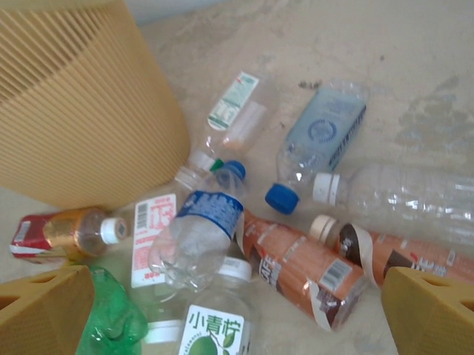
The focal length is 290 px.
In a horizontally flipped copy of this image, which side of the blue-capped bottle at (188, 251) would the brown-labelled bottle at (323, 284) be on, left or right?
A: left
B: right
Answer:
A
In a frame centered on the brown-labelled bottle at (323, 284) with image x pointing right, is the x coordinate of the blue-capped bottle at (188, 251) negative or positive?
A: negative
B: positive
Answer:
A
